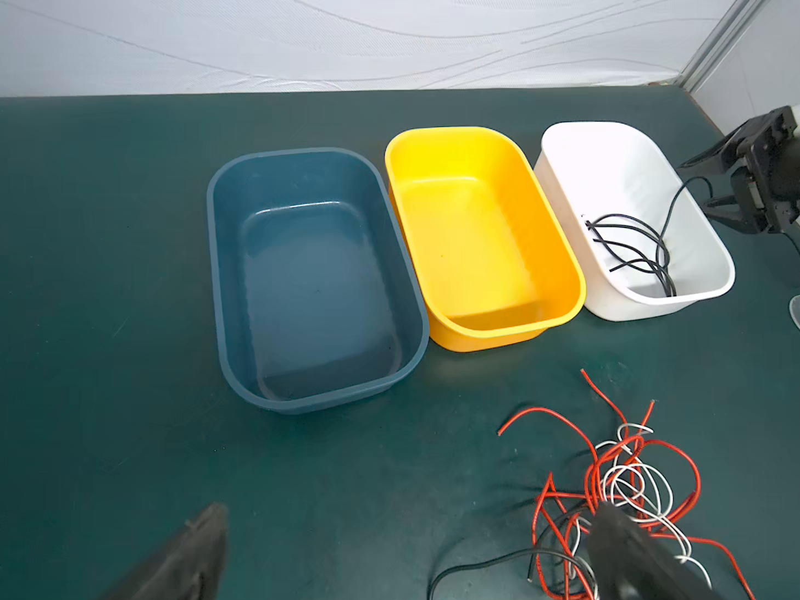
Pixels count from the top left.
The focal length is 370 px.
How much further along its pointing direction must the tool tip go to reach the level of the blue tub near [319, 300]? Around 11.0 inches to go.
Is the blue tub on the gripper's right or left side? From what I can see, left.
